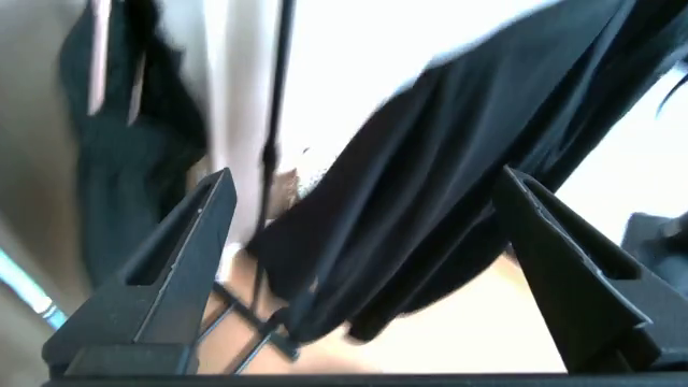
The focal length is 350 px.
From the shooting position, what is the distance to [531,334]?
142.4 centimetres

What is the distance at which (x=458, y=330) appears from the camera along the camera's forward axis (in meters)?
1.378

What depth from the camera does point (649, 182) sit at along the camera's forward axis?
115.6cm

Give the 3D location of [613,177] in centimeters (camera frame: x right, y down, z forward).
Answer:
(95.0, -5.5, 120.9)

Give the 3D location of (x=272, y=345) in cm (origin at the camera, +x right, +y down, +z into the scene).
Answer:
(-23.7, 52.4, 119.8)

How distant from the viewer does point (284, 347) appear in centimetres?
119.3

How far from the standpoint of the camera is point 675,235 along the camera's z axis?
19.99 inches

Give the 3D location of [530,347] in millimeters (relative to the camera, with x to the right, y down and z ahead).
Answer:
(756, 617, 1383)

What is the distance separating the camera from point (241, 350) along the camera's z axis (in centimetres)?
115.8

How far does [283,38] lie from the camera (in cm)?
46.0

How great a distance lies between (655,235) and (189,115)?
0.685 m

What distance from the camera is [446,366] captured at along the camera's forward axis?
1.272 metres

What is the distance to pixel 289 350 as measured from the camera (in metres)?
1.190

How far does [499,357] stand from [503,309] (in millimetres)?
219

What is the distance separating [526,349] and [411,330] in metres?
0.476

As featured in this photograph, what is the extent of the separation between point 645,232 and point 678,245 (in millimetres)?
41
